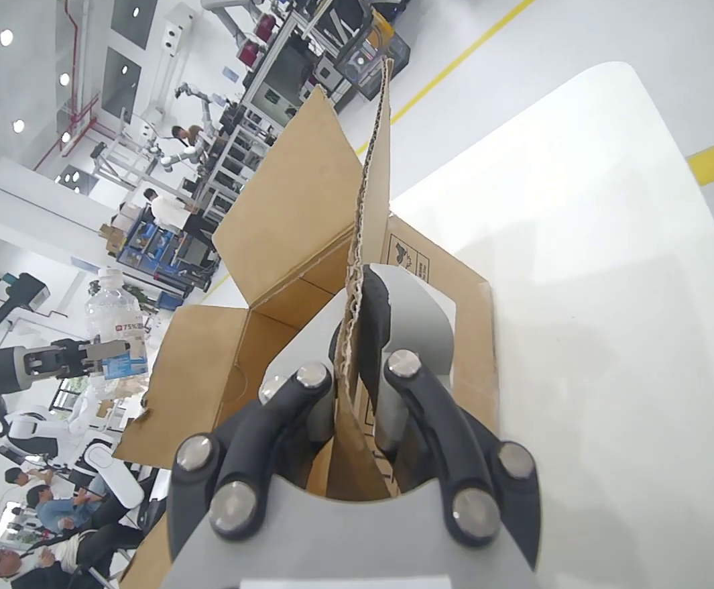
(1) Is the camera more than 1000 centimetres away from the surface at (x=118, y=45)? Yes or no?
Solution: No.
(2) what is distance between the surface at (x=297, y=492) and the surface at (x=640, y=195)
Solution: Roughly 32.1 centimetres.
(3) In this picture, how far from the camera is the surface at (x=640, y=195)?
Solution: Roughly 24.3 centimetres.
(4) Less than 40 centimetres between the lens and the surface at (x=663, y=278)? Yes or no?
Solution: Yes.
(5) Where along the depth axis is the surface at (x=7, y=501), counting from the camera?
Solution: Roughly 307.2 centimetres.
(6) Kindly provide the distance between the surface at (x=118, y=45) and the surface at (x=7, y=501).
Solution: Roughly 598.9 centimetres.
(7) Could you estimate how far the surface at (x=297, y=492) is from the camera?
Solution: Roughly 6.1 centimetres.
